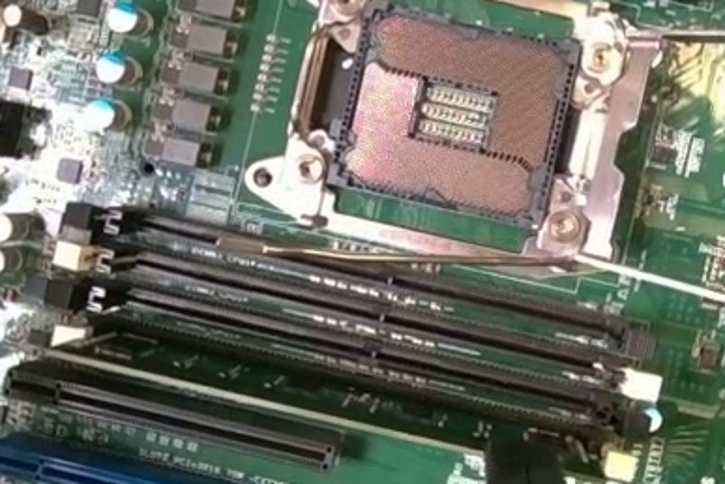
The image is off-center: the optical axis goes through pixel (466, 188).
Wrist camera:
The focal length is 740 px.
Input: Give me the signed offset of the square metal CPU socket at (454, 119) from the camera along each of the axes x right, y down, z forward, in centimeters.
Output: (-0.3, -1.9, 20.1)
